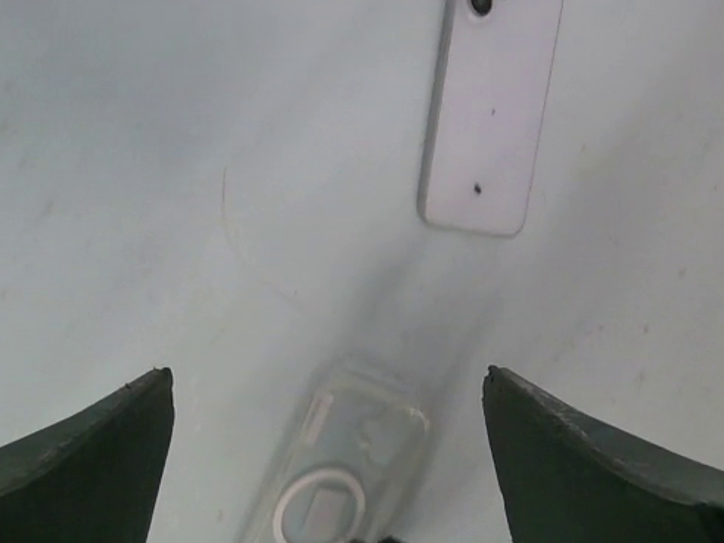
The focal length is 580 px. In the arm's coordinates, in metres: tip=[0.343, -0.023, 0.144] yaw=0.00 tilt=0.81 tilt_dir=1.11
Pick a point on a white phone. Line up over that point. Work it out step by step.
White phone: pixel (505, 0)
Where the gripper would land: (208, 307)
Offset right in the picture: about 0.160 m
Offset up in the picture: about 0.152 m
Picture right, in the arm's axes = (cos(yaw), sin(yaw)) = (cos(0.00), sin(0.00)) = (1.000, 0.000)
Picture up, in the arm's axes = (-sin(yaw), cos(yaw)) = (0.000, 1.000)
Move = offset right * picture right + offset up * picture up = 0.160 * (1.000, 0.000) + 0.152 * (0.000, 1.000) = (0.160, 0.152) m
Target = tip + move = (0.343, -0.023) + (0.160, 0.152) = (0.503, 0.129) m
Length of the move = sqrt(0.160^2 + 0.152^2) = 0.221 m
Lined up before the move (within 0.02 m)? 0.221 >= 0.02, so no
